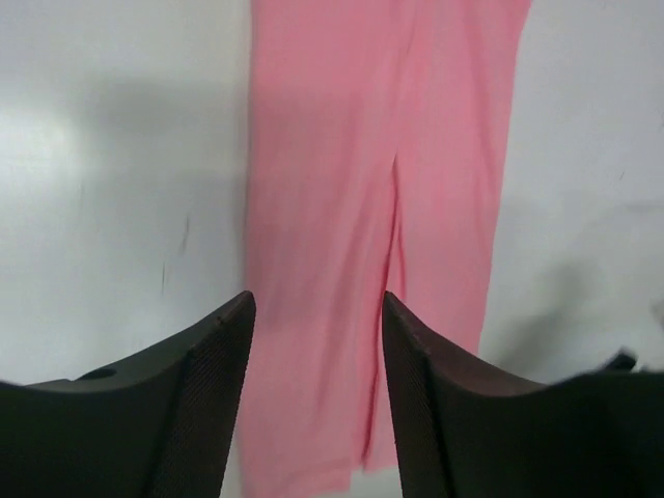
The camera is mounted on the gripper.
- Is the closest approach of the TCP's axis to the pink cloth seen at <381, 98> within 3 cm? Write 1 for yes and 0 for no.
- 0
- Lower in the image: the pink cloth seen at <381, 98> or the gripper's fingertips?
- the gripper's fingertips
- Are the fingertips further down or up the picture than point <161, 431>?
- up
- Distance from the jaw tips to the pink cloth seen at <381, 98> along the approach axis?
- 16.6 cm
